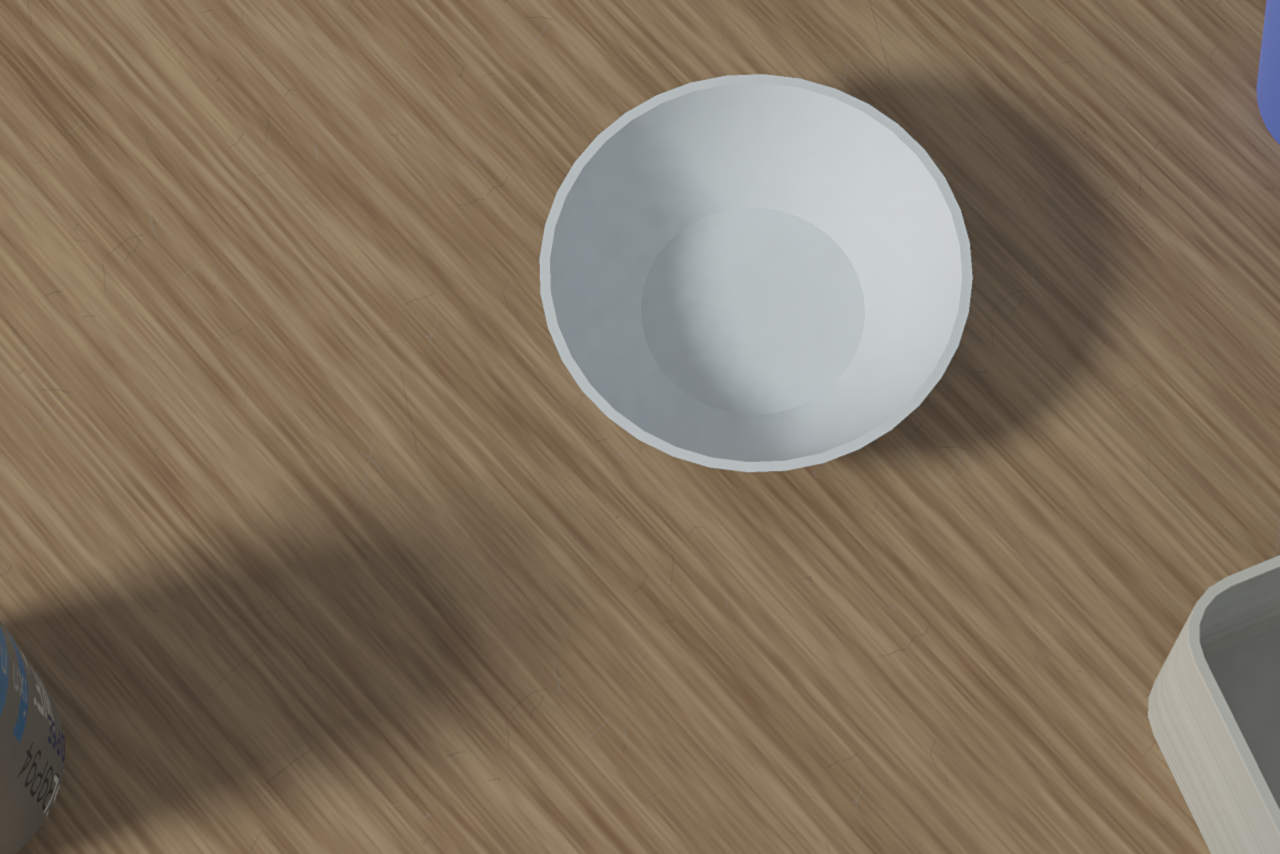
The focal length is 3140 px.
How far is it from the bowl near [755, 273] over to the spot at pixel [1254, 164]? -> 159 mm.
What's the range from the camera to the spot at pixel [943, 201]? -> 927 mm.
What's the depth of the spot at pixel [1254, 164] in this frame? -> 969 mm.
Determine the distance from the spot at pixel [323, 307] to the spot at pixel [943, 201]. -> 190 mm.
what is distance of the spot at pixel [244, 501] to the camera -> 933 mm.
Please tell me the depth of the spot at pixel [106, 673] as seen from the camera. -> 915 mm.
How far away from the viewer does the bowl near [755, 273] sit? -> 953 mm.
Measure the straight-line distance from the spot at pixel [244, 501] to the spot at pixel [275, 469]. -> 13 mm.
